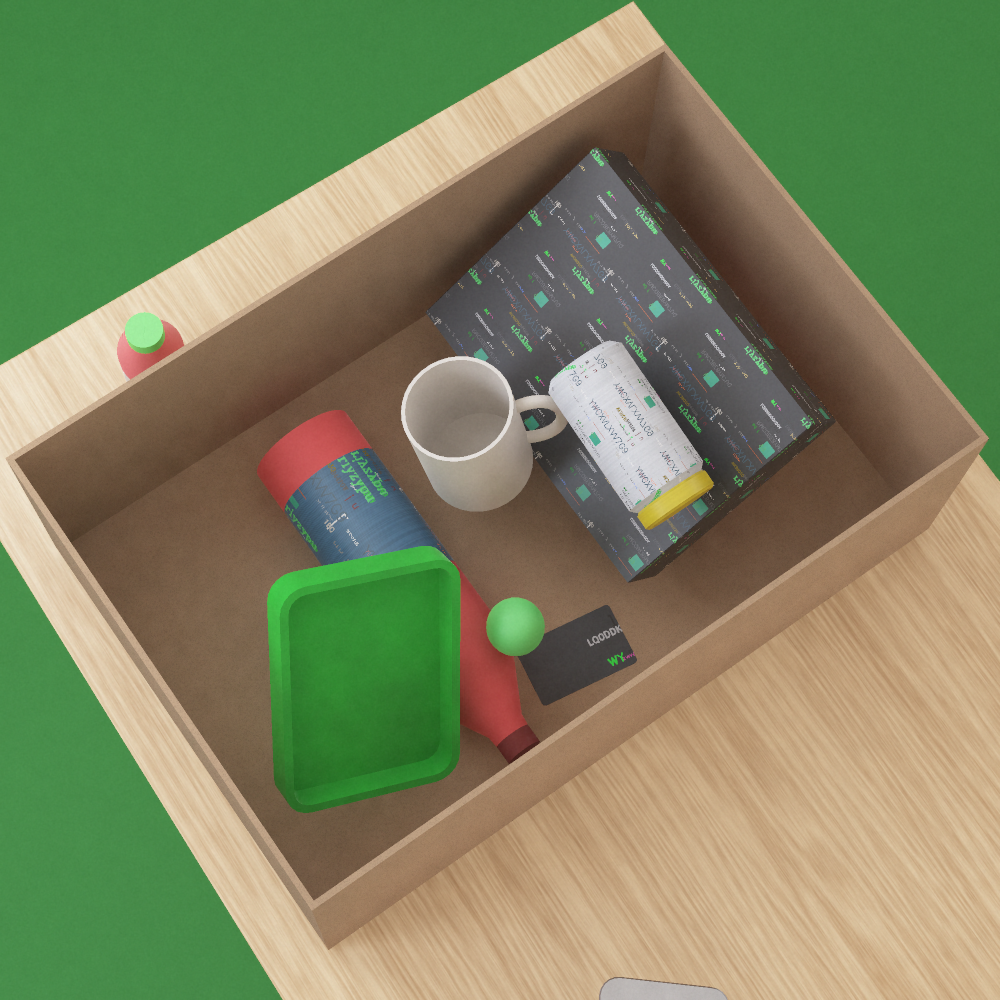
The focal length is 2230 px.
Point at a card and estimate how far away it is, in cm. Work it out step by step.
Location: (577, 655)
Edge pixels: (529, 678), (622, 632)
Size in the image = √((622 - 529)² + (678 - 632)²) = 104 px
True size ≈ 8.5 cm
Distance = focal length · true size / size in the image = 2230 · 8.5 / 104 = 182.3 cm
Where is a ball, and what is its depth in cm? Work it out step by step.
Location: (515, 626)
Edge pixels: (486, 627), (544, 627)
Size in the image = 544 - 486 = 58 px
True size ≈ 4.4 cm
Distance = focal length · true size / size in the image = 2230 · 4.4 / 58 = 169.2 cm
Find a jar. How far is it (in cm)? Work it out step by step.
Location: (630, 433)
Edge pixels: (578, 358), (681, 508)
Size in the image = √((681 - 578)² + (508 - 358)²) = 182 px
True size ≈ 13.5 cm
Distance = focal length · true size / size in the image = 2230 · 13.5 / 182 = 165.4 cm
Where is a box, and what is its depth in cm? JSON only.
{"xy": [668, 324], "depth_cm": 173.0}
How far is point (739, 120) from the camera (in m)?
3.015
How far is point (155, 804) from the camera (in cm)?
270.6
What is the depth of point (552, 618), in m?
1.819
